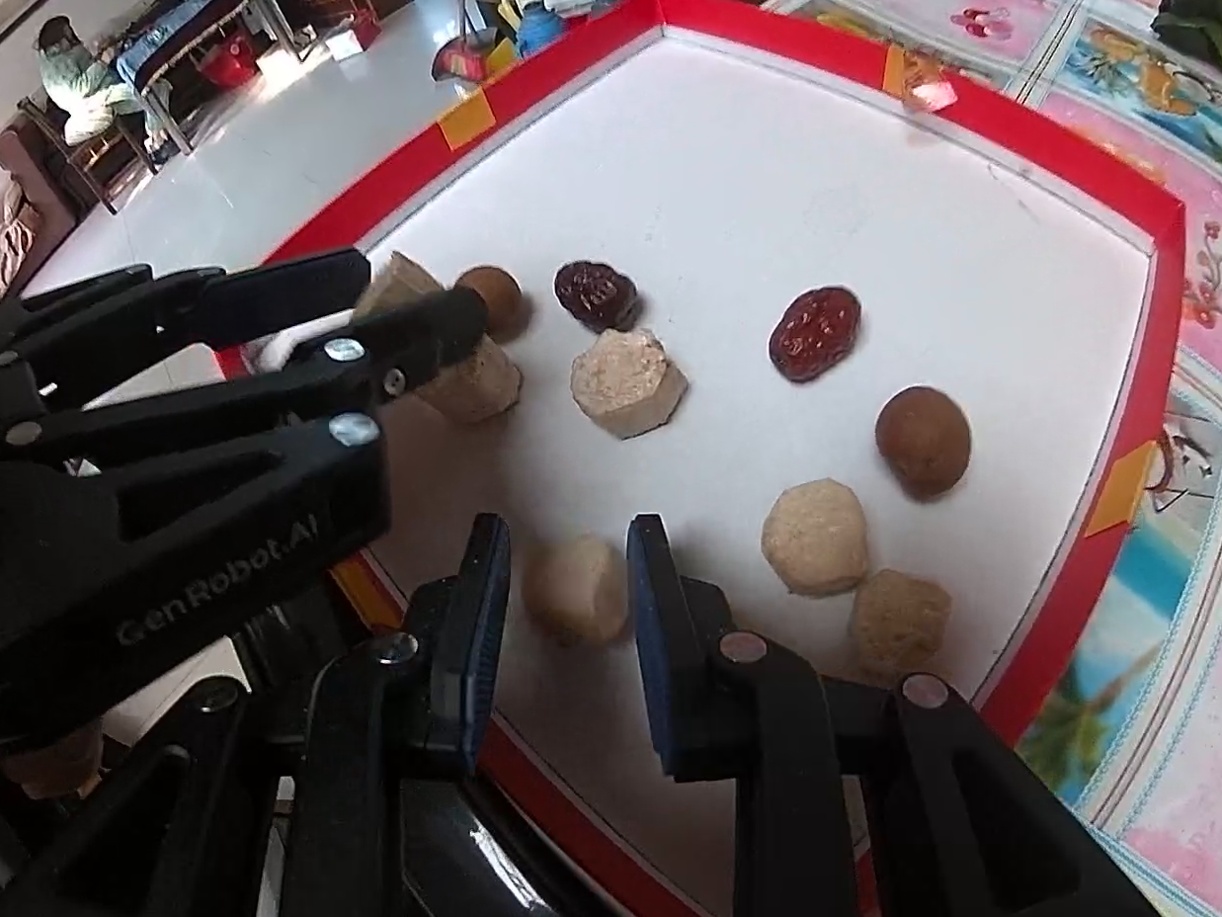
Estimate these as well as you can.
Query: In the camera image, is the small dark date at [599, 296] up or down from the shallow red-rimmed white tray at [719, 149]?
Result: down
Query: In the picture, does the path from the shallow red-rimmed white tray at [719, 149] to the brown ball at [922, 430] go down or up?
Result: down
Query: Does the dark red date at [818, 332] have to shift right or left so it's in the horizontal middle of the photo?
Result: left
Query: Which is it in the photo: is the dark red date at [818, 332] to the left or to the right of the small dark date at [599, 296]?
Result: right
Query: Answer down or up: on screen, which way is the shallow red-rimmed white tray at [719, 149] from the dark red date at [818, 332]?
Result: up
Query: Imagine someone sliding the small dark date at [599, 296] over to the brown ball. Right or left, in the image?
Result: right
